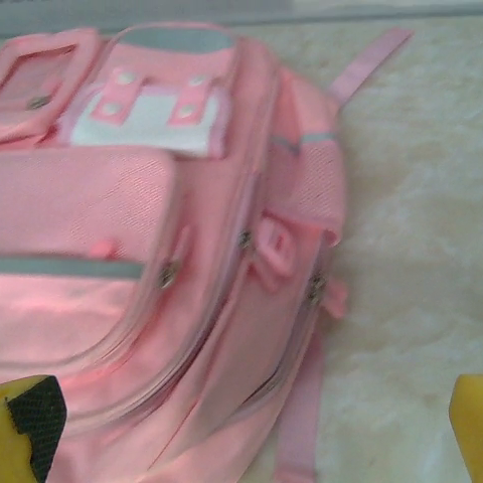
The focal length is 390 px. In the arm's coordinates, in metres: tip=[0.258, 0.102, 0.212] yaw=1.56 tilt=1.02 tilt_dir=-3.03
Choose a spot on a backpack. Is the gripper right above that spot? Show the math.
Backpack: pixel (139, 198)
Going straight down, the gripper lands at: (321, 449)
Offset right in the image: about -0.091 m
Offset up in the image: about 0.132 m
Image right, in the arm's axes = (cos(yaw), sin(yaw)) = (cos(1.56), sin(1.56)) = (0.011, 1.000)
Image up, in the arm's axes = (-sin(yaw), cos(yaw)) = (-1.000, 0.011)
Move = offset right * image right + offset up * image up = -0.091 * (0.011, 1.000) + 0.132 * (-1.000, 0.011) = (-0.133, -0.090) m
New position = tip + move = (0.258, 0.102) + (-0.133, -0.090) = (0.125, 0.012) m
Length of the move = sqrt((-0.133)^2 + (-0.090)^2) = 0.161 m
Lined up (within 0.02 m)? 0.161 >= 0.02, so no
